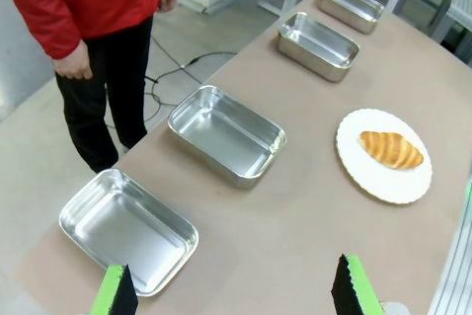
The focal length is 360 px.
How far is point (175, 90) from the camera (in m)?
1.880
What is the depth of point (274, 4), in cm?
243.0
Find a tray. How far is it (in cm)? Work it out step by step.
Location: (115, 219)
Edges: (100, 265), (154, 196)
Apparent size = √((154 − 100)² + (265 − 196)²) = 88 px
Physical size ≈ 12.9 cm
Depth = focal length × physical size / apparent size = 360 × 12.9 / 88 = 52.8 cm
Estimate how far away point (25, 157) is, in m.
1.596
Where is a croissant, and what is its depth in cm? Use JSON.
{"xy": [387, 147], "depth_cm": 63.8}
